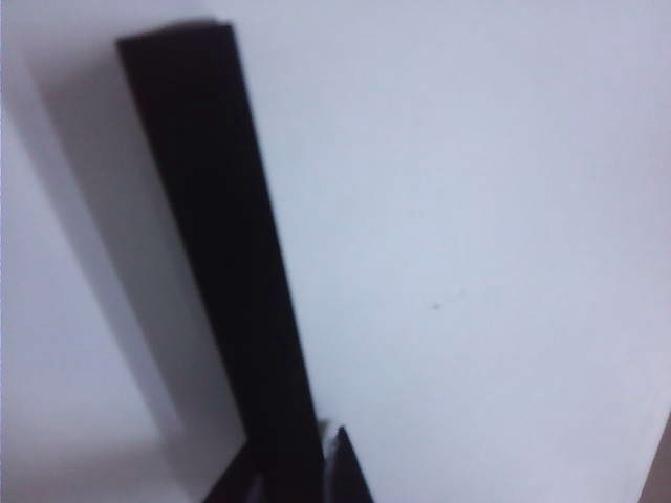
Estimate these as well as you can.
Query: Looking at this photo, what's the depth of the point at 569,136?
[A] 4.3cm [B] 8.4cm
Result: [B]
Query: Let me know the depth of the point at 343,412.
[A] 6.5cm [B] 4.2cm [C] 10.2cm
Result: [C]
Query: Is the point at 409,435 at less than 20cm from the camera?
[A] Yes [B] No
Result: [A]
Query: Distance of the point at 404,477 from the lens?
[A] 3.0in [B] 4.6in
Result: [B]
